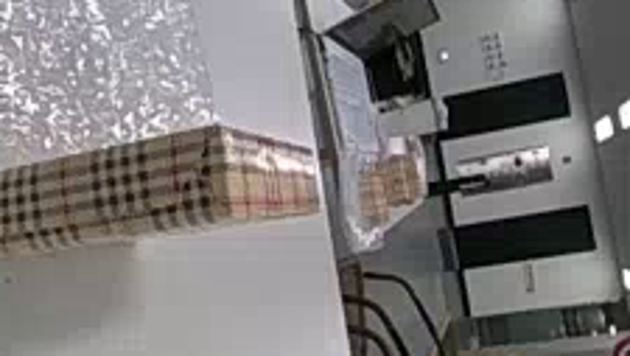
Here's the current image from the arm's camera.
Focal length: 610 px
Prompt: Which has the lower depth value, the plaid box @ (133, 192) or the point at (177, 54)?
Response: plaid box @ (133, 192)

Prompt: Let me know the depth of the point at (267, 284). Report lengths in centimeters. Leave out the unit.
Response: 49.7

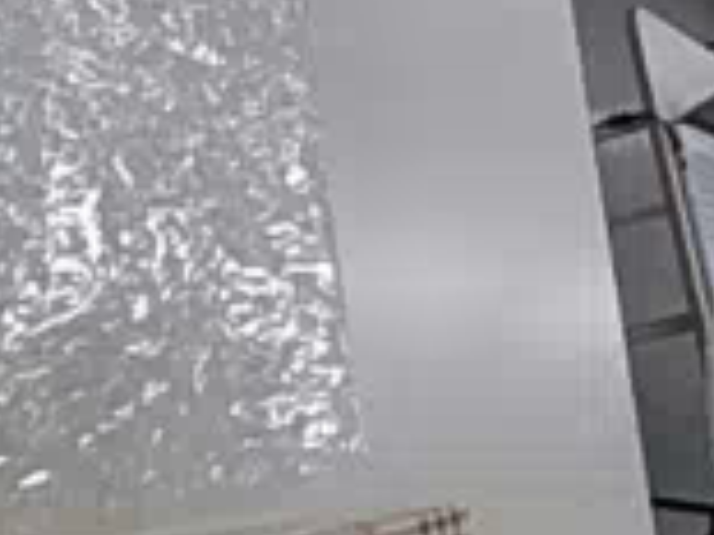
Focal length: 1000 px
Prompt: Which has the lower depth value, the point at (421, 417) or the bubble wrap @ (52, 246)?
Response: bubble wrap @ (52, 246)

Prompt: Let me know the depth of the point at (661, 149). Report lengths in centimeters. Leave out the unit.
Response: 112.0

